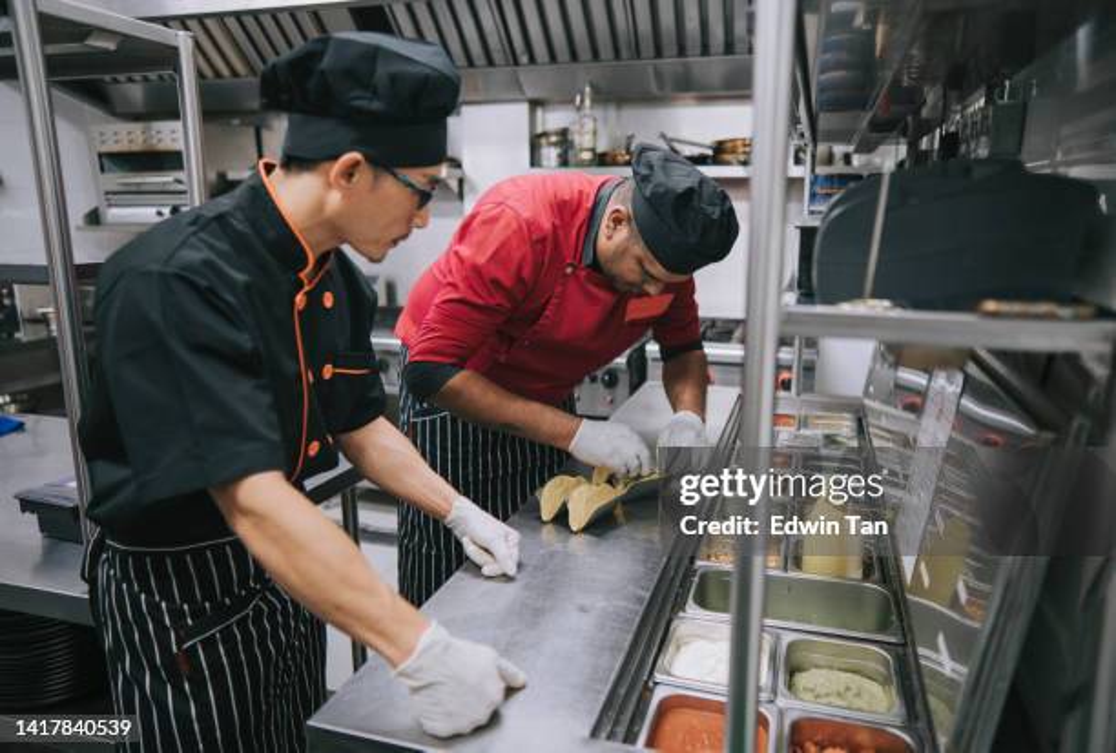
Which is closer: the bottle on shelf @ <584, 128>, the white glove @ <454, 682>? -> The white glove, it seems.
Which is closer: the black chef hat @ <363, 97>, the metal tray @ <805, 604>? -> The black chef hat, it seems.
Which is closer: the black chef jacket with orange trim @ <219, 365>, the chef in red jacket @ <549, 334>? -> The black chef jacket with orange trim, it seems.
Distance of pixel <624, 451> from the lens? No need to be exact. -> 184 centimeters.
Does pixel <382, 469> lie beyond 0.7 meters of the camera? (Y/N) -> Y
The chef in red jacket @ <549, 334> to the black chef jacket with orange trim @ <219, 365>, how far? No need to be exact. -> Around 86 centimeters.
